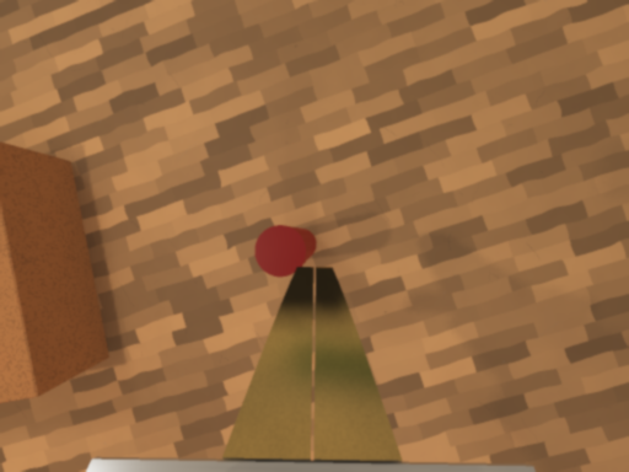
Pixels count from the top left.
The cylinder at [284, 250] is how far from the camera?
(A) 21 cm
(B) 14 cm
(B) 14 cm
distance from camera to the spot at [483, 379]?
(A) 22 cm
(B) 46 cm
(A) 22 cm
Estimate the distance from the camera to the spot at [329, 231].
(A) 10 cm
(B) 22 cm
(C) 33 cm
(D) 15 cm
(B) 22 cm
